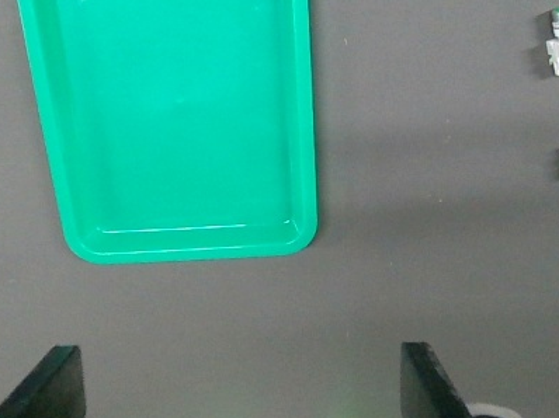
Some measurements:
required fingertip move to reach the green tray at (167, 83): Left by 101mm, then up by 119mm, then forward by 391mm
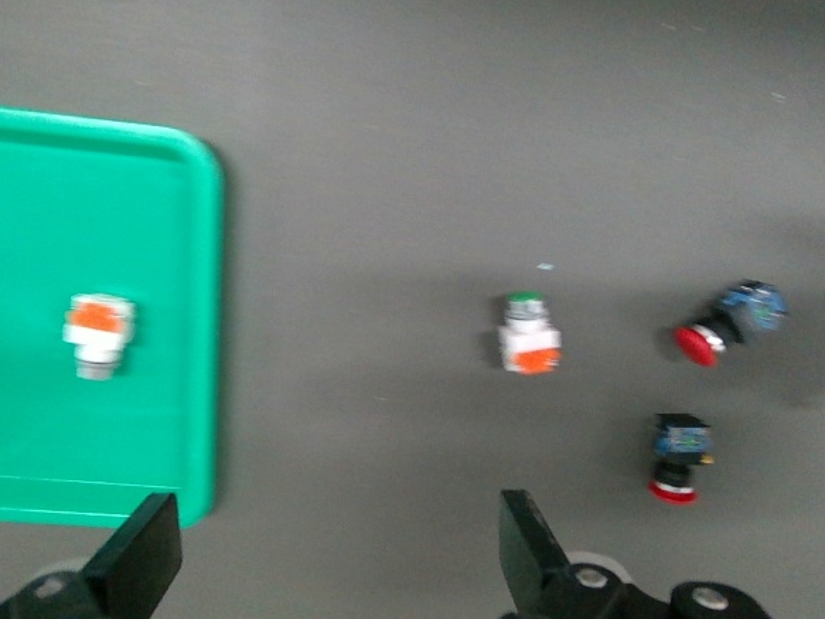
required fingertip move to reach the white-bodied button: Left by 203mm, then up by 29mm, then forward by 256mm
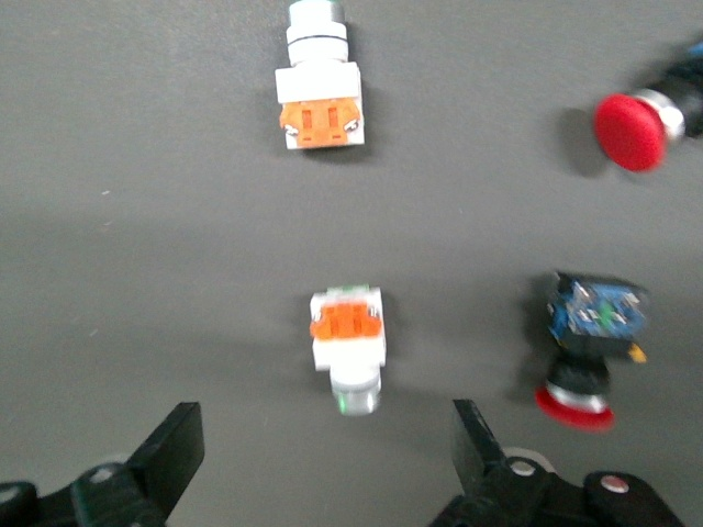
required fingertip move to reach the orange block at (348, 349): Right by 7mm, then up by 16mm, then forward by 55mm
